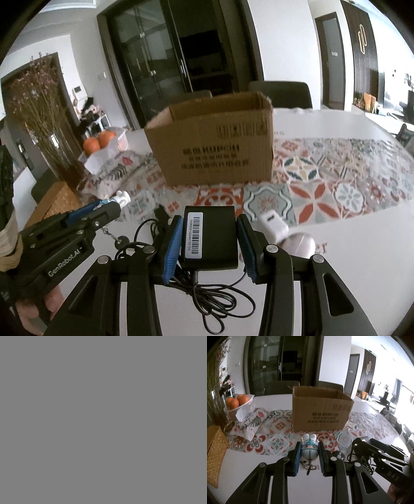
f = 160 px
[request] Camera-to-white charger at pixel x=274, y=225 range? Round it. Answer in a sentence.
[reply] The distance from the camera to the white charger at pixel x=274, y=225 is 7 inches.
[request] the depth at the point at x=264, y=146? Round it. Answer in a sentence.
[reply] The z-distance from the camera to the point at x=264, y=146 is 10 inches.
[request] Judging by depth only, is the point at x=288, y=193 nearer to the viewer than the point at x=196, y=212?
[reply] Nope.
[request] what depth is the black power adapter at pixel x=210, y=236 at
Round it. Answer in a sentence.
[reply] Relative to the camera, the black power adapter at pixel x=210, y=236 sits at a depth of 4 inches.
[request] The point at x=249, y=68 is how far from the camera? Round it. Answer in a sentence.
[reply] The distance from the camera to the point at x=249, y=68 is 51 inches.
[request] Compute the norm of the vector from the point at x=93, y=132 to the point at x=196, y=212. Round it. Answer in a sentence.
[reply] The point at x=196, y=212 lies at a distance from the point at x=93, y=132 of about 86 inches.
[request] Estimate how far from the lens the point at x=248, y=293 is. Round it. Answer in a sentence.
[reply] Along the camera's viewing axis, the point at x=248, y=293 is 7 inches out.
